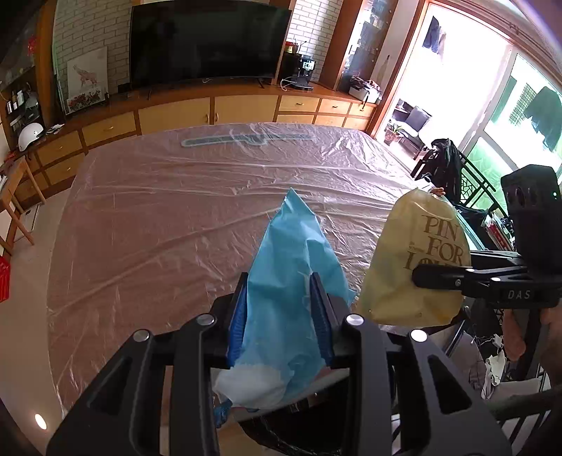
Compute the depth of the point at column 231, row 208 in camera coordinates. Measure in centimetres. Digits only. 25
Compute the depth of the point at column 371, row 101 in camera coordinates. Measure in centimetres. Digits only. 201
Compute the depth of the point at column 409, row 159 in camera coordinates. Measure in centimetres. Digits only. 240
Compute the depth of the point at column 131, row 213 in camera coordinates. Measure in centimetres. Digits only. 21
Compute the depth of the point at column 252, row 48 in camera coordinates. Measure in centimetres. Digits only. 128
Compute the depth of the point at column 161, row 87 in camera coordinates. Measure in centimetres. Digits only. 127
